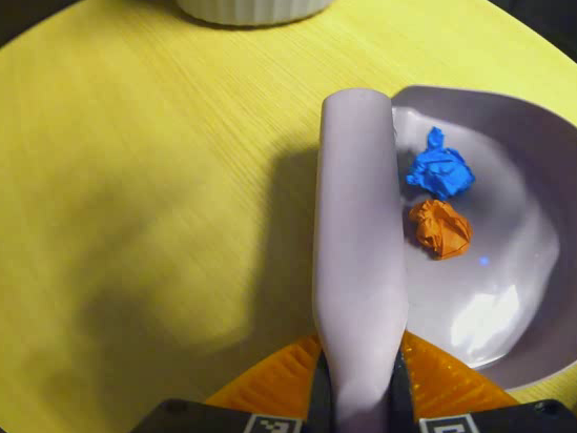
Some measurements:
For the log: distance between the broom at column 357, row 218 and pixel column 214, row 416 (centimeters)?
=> 9.5 centimeters.
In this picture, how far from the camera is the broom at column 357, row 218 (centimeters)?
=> 12.6 centimeters.
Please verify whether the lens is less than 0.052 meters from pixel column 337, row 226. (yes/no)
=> No.
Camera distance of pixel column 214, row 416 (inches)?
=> 3.2 inches.
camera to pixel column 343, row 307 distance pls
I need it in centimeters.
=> 11.9 centimeters.
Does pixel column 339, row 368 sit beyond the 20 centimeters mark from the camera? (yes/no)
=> No.
